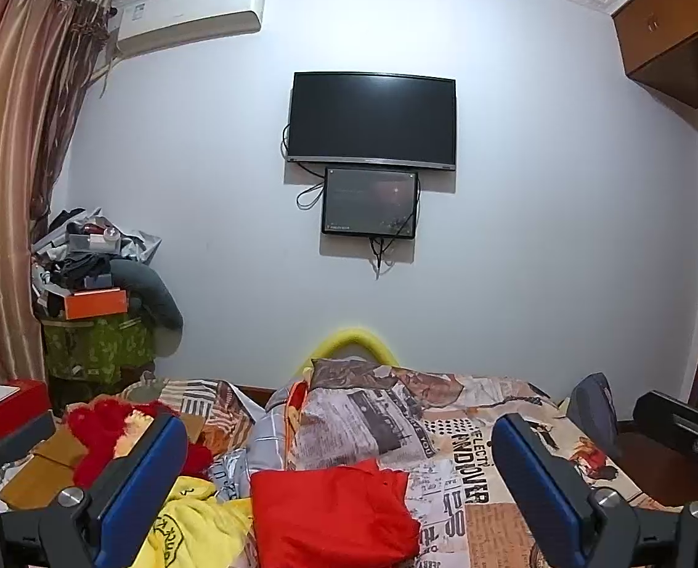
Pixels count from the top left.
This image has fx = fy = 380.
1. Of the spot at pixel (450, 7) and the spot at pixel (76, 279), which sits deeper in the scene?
The spot at pixel (450, 7).
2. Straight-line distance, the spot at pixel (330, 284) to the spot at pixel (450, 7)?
1.56 m.
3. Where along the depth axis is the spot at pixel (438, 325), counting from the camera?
1.69 m.
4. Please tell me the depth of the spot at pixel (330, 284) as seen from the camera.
1.70 m.
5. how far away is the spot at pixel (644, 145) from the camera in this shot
1.52 m.
